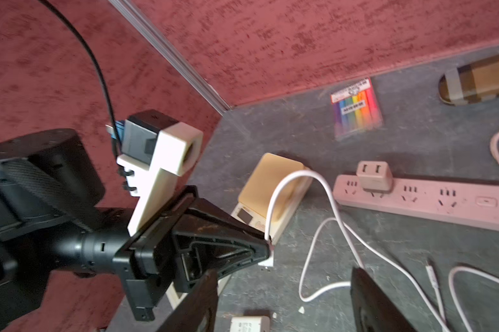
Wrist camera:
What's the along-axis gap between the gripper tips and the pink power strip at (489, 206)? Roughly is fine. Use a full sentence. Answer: Depth-wise, along the approach, the pink power strip at (489, 206) lies in front of the fingers by 14 centimeters.
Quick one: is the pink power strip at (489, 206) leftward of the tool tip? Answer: No
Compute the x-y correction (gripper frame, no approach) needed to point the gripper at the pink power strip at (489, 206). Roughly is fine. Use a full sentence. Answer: The gripper should go 24 centimeters to the right and 7 centimeters down.
